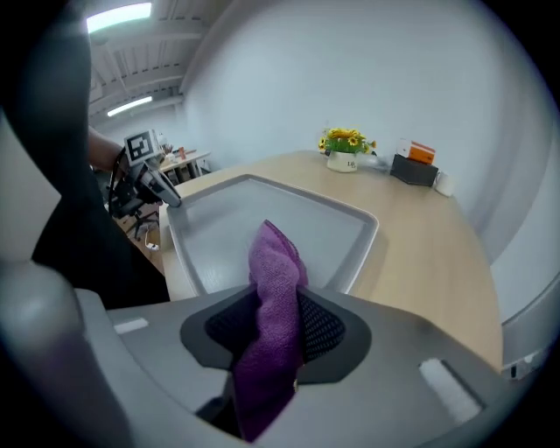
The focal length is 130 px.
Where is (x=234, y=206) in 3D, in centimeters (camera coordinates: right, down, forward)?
(-9.9, -3.4, 27.8)

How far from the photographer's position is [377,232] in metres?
0.210

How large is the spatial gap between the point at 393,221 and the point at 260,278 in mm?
295

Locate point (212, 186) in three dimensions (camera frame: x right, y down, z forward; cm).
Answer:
(-19.0, -9.8, 34.2)

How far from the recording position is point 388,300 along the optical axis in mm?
117

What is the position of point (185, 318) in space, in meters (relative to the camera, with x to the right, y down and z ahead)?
(-0.046, 0.048, 0.048)

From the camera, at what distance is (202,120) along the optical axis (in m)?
2.035

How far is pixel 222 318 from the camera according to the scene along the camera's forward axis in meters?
0.061

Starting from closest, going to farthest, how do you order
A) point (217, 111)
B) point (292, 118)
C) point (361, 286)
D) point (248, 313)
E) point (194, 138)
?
point (248, 313)
point (361, 286)
point (292, 118)
point (217, 111)
point (194, 138)

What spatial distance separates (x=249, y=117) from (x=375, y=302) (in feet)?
5.593

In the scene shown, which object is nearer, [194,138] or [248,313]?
[248,313]

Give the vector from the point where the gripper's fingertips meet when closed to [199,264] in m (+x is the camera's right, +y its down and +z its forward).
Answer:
(-0.102, 0.006, 0.054)

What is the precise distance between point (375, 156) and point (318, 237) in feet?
2.099

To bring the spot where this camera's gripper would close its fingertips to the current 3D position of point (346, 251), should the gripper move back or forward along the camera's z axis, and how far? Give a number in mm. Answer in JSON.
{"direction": "forward", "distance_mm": 60}

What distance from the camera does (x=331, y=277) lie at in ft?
0.455

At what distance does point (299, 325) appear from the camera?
0.262 feet

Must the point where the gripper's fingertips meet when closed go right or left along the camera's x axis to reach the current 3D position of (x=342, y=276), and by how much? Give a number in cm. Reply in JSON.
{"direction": "right", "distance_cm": 7.9}

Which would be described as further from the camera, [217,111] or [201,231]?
[217,111]

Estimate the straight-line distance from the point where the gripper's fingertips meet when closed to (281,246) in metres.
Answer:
0.033

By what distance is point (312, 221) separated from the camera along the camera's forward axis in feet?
0.725

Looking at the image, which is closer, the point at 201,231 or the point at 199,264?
the point at 199,264

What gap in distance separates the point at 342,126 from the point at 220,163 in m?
2.262

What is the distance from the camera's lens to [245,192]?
0.326m

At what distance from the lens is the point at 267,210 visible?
0.258m

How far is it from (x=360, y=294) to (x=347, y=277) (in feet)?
0.097

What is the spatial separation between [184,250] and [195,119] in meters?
3.617

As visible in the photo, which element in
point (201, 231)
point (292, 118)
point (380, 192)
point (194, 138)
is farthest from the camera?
point (194, 138)
